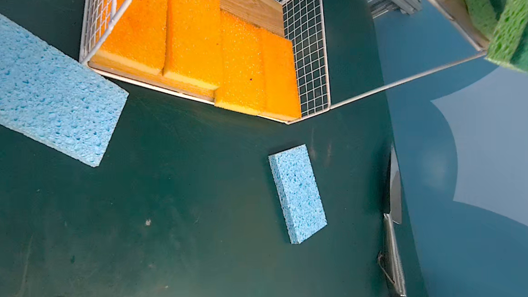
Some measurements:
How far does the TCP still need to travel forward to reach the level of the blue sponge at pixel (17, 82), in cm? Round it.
17 centimeters
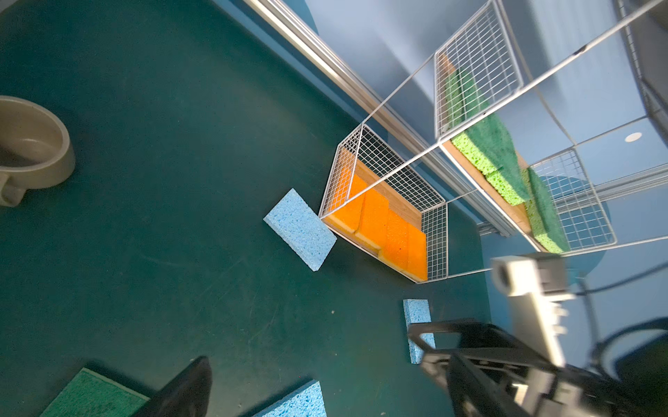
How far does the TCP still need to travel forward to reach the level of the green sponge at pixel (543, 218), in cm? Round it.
23 centimeters
